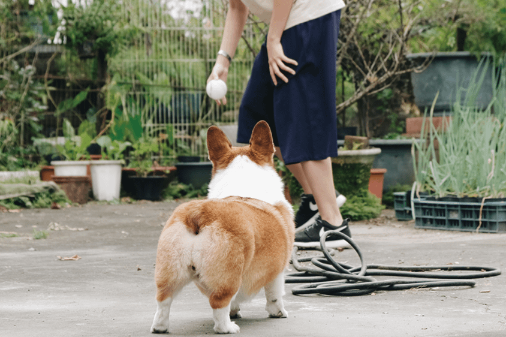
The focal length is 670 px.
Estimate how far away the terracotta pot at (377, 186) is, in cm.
696.5
